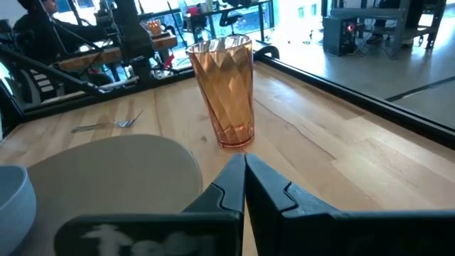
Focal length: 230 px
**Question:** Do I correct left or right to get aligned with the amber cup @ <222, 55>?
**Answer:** left

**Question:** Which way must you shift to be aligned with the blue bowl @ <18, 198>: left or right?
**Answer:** left

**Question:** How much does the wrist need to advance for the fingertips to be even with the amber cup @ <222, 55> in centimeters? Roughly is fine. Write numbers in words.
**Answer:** twenty-one centimetres

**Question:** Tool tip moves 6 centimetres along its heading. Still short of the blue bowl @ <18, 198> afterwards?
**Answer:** yep

